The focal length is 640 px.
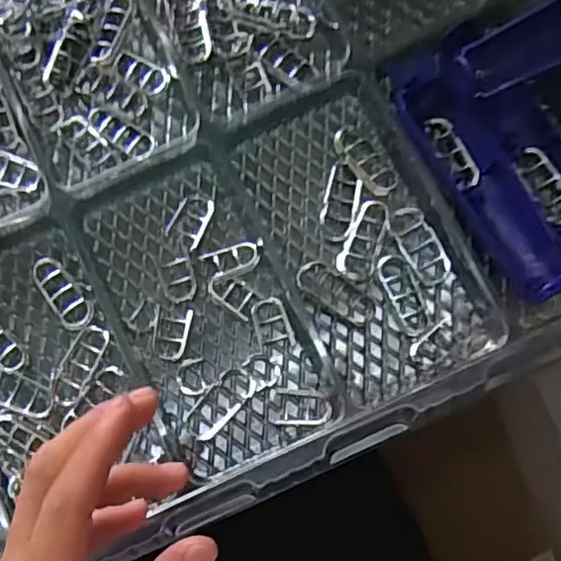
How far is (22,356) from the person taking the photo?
1.257 feet

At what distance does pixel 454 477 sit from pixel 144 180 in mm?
631

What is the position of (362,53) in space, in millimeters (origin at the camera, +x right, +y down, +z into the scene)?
(52, -146, 467)

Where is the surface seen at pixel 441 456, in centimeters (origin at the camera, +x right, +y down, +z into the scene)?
(21.4, 23.9, 86.3)

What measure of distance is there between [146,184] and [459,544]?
676 millimetres

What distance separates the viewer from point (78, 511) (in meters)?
0.226

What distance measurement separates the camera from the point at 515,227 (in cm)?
41.8

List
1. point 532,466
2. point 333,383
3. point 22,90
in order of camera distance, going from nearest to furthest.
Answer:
point 333,383, point 22,90, point 532,466

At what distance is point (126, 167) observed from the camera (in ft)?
1.396

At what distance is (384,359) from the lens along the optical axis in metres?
0.400

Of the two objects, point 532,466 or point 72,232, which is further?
point 532,466

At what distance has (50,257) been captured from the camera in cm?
40.5

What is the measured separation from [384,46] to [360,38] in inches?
0.66

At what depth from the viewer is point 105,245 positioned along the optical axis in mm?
410

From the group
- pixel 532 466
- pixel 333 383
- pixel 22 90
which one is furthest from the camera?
pixel 532 466

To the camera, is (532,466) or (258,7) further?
(532,466)

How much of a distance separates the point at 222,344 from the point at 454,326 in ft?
0.467

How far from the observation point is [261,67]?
453 millimetres

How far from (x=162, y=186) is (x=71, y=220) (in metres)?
0.063

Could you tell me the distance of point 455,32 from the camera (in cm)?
44.8

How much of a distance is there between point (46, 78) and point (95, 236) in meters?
0.114

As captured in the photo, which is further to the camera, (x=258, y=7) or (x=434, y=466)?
(x=434, y=466)

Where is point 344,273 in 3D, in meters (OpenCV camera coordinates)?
(0.039, -0.002, 0.414)
